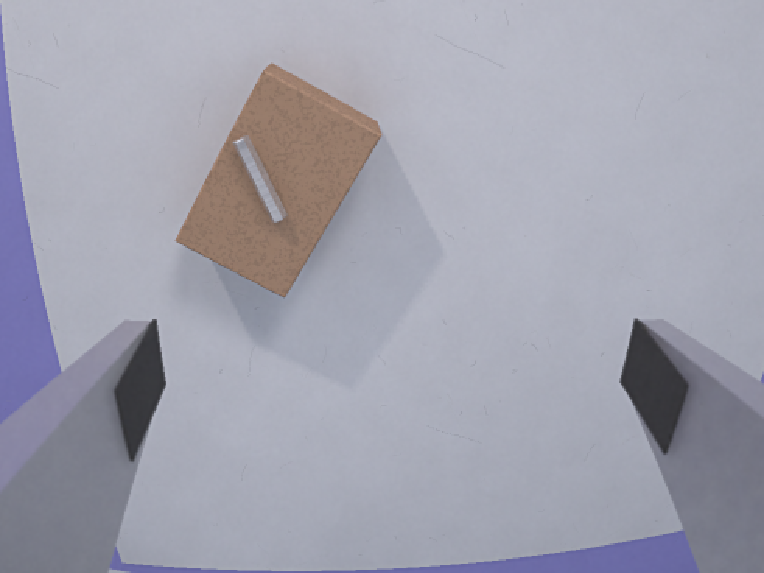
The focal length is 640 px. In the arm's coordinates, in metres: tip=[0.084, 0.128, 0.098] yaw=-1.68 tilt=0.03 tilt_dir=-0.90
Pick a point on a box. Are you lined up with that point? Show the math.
Box: pixel (299, 172)
Where the gripper would land: (368, 175)
Offset right in the picture ~ -0.025 m
Offset up in the picture ~ 0.008 m
Picture right, in the arm's axes = (cos(yaw), sin(yaw)) = (cos(-1.68), sin(-1.68)) = (-0.109, -0.994)
Picture up, in the arm's axes = (-sin(yaw), cos(yaw)) = (0.994, -0.109)
Move = offset right * picture right + offset up * picture up = -0.025 * (-0.109, -0.994) + 0.008 * (0.994, -0.109) = (0.011, 0.024) m
Goal = tip + move = (0.084, 0.128) + (0.011, 0.024) = (0.095, 0.152) m
Length of the move = sqrt(0.011**2 + 0.024**2) = 0.026 m
Lined up (within 0.02 m)? 0.026 >= 0.02, so no
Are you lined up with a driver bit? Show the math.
Driver bit: pixel (260, 179)
Where the gripper would land: (368, 175)
Offset right in the picture ~ -0.038 m
Offset up in the picture ~ 0.008 m
Picture right, in the arm's axes = (cos(yaw), sin(yaw)) = (cos(-1.68), sin(-1.68)) = (-0.109, -0.994)
Picture up, in the arm's axes = (-sin(yaw), cos(yaw)) = (0.994, -0.109)
Move = offset right * picture right + offset up * picture up = -0.038 * (-0.109, -0.994) + 0.008 * (0.994, -0.109) = (0.012, 0.037) m
Goal = tip + move = (0.084, 0.128) + (0.012, 0.037) = (0.096, 0.165) m
Length of the move = sqrt(0.012**2 + 0.037**2) = 0.039 m
Lined up (within 0.02 m)? 0.039 >= 0.02, so no
